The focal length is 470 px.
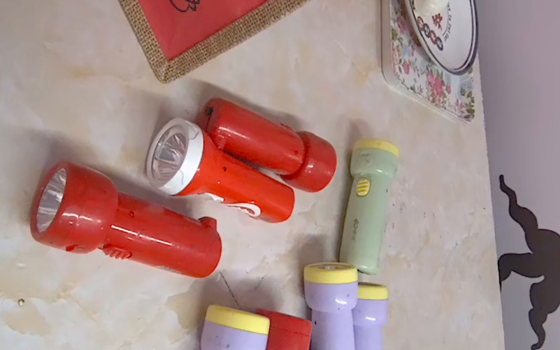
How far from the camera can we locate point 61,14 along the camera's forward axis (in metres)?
0.29

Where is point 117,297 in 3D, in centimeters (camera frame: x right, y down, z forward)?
(-10.7, 7.5, 29.6)

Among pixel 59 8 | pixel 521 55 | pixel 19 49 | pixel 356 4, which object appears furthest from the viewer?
pixel 521 55

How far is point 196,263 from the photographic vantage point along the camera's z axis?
306 millimetres

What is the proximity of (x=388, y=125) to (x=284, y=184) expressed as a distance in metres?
0.21

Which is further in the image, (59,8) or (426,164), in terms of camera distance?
(426,164)

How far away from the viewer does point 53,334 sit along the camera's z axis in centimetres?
26.3

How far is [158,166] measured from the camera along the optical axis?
0.31 meters

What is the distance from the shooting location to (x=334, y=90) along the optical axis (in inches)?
19.43

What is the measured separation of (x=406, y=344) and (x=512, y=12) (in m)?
0.59

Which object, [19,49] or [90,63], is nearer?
[19,49]

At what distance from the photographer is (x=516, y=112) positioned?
0.82 meters

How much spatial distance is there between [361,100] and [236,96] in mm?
186

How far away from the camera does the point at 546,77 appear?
79.8 centimetres

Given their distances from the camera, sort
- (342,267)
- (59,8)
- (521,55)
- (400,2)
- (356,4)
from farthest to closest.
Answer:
(521,55) → (400,2) → (356,4) → (342,267) → (59,8)

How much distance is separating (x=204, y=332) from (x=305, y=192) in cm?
14.5

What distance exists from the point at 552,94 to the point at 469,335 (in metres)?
0.39

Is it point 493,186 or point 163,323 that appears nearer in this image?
point 163,323

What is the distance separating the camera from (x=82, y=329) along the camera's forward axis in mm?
277

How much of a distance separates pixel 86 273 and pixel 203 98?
0.15m

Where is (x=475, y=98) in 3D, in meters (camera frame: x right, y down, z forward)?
(0.298, -0.112, 0.760)

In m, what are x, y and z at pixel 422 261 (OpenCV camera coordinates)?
(0.168, 0.097, 0.586)

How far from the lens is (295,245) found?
1.401 feet
